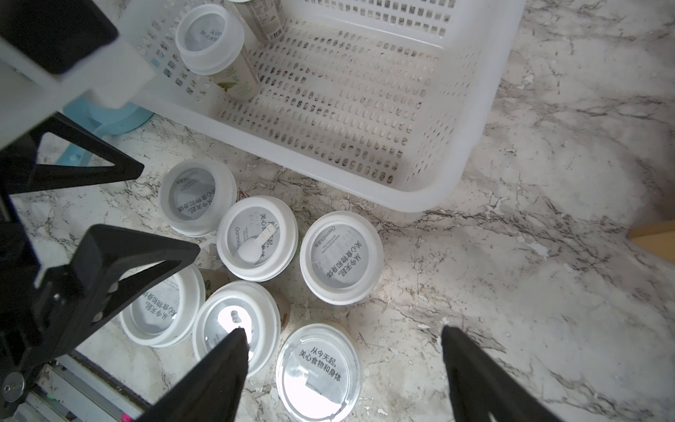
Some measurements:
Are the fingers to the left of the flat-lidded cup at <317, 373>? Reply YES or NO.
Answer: NO
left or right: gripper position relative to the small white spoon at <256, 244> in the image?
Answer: right
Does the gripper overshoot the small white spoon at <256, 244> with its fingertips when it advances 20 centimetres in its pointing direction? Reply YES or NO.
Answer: YES
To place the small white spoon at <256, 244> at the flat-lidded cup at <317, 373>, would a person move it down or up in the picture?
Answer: down
